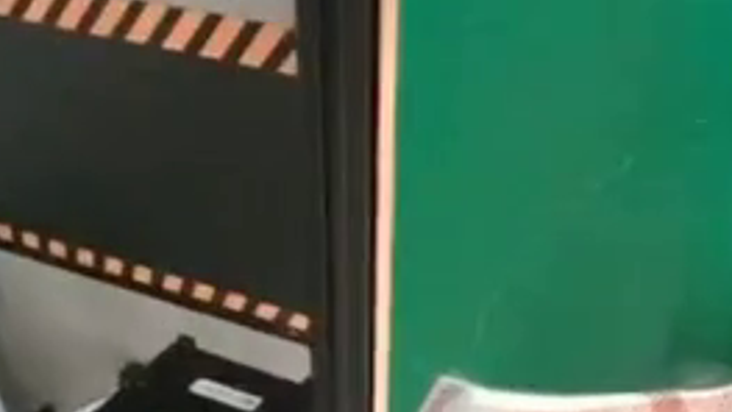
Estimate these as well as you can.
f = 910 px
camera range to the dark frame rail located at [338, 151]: 234 mm
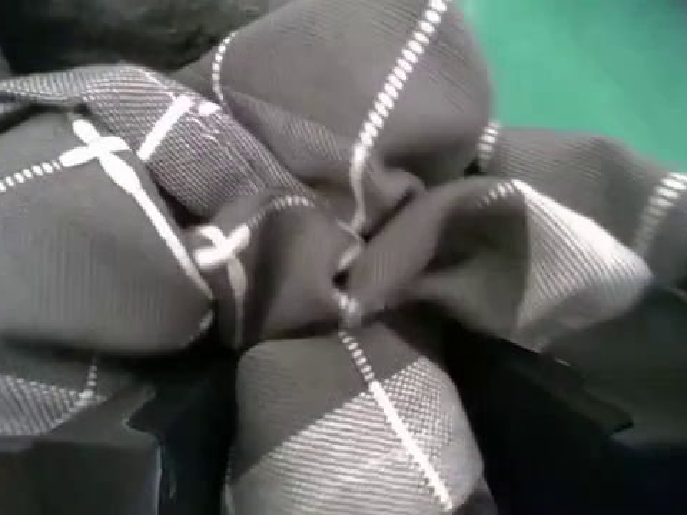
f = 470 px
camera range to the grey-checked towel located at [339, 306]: 82 mm
